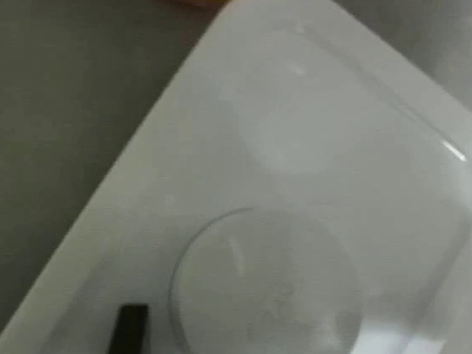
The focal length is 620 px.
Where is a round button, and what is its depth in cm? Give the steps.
Position in the image: (269, 302)
Edges: (183, 346), (347, 255)
Size in the image = sqrt((347 - 183)^2 + (346 - 255)^2) = 188 px
True size ≈ 5.6 cm
Depth = focal length * true size / size in the image = 620 * 5.6 / 188 = 18.5 cm
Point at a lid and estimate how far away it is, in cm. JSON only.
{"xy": [341, 128], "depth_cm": 18.6}
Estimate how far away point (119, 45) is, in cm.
19.2
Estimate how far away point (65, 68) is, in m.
0.188
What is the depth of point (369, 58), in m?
0.183
